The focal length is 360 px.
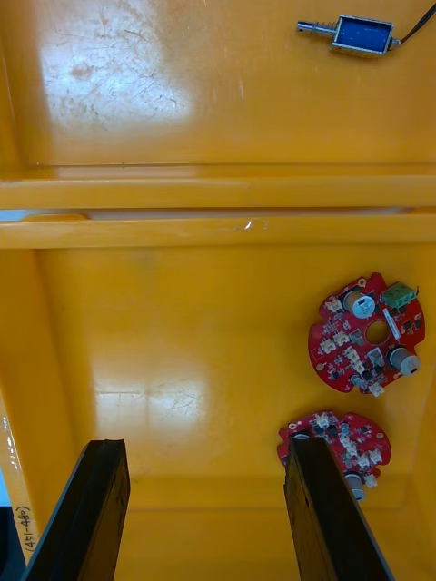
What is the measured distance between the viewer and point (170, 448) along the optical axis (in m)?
0.315

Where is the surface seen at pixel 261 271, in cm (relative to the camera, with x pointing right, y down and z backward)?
(3.7, -0.7, -25.8)

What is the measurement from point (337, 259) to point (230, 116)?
121 millimetres

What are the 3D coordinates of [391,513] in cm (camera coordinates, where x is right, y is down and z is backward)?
(16.7, 21.3, -32.5)

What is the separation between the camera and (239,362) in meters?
0.283

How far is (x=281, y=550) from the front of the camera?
1.019 ft

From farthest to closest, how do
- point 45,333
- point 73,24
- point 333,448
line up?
point 333,448 → point 45,333 → point 73,24

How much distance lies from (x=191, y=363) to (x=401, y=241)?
17.5cm

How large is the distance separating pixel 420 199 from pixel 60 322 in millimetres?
254

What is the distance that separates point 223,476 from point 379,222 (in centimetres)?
26.2

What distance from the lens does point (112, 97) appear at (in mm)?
224

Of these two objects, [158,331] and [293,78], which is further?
[158,331]

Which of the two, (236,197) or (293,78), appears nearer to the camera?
(236,197)

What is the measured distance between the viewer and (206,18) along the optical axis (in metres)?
0.208

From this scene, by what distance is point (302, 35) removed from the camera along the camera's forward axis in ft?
0.689

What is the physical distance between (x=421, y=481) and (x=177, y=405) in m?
0.223

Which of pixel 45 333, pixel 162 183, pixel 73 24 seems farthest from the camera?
pixel 45 333

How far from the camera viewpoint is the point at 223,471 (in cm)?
32.2

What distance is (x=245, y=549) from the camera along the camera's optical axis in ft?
1.020

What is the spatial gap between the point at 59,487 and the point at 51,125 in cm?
28.0

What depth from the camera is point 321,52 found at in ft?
0.698

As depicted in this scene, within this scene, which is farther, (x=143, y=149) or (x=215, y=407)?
(x=215, y=407)

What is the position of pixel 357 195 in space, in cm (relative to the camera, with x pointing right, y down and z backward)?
(7.4, -4.3, -17.8)
